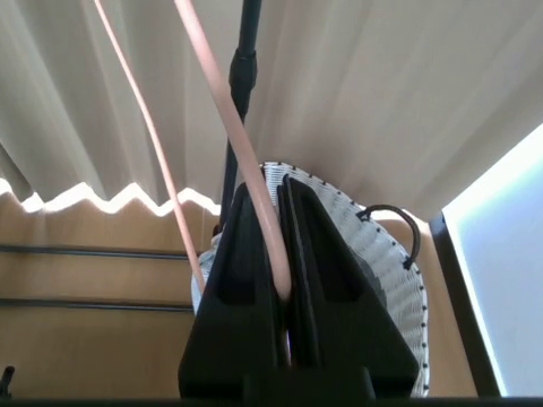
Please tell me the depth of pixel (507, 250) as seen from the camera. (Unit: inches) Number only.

39.2

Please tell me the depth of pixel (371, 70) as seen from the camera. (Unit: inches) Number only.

33.4

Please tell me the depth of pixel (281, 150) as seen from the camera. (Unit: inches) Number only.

41.9

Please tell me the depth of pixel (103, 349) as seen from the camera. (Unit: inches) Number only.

36.4

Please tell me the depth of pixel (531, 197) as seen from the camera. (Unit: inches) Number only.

36.8

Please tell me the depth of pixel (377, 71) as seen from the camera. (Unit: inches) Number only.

33.4

